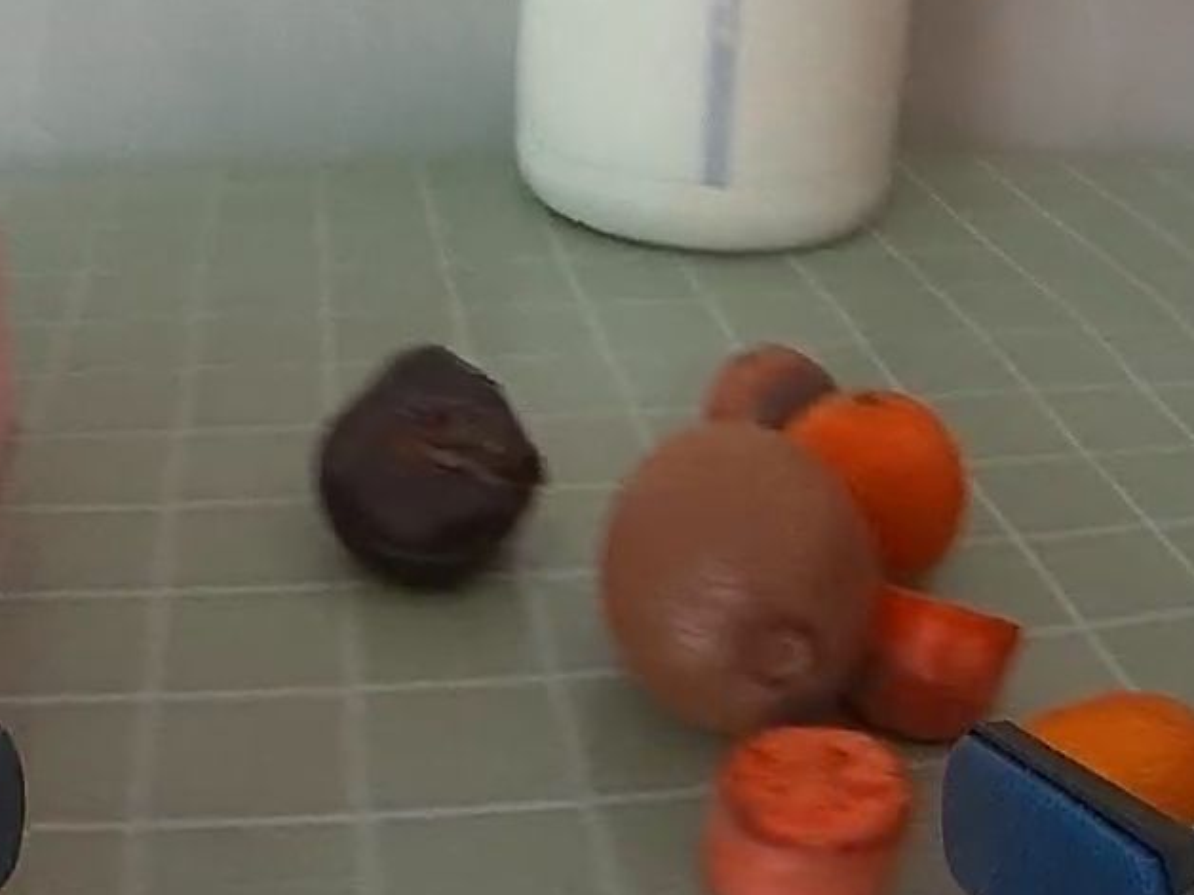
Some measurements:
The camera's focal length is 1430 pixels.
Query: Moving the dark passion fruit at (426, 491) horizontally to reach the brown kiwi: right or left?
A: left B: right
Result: B
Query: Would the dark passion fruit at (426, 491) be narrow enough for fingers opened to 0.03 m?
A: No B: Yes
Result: A
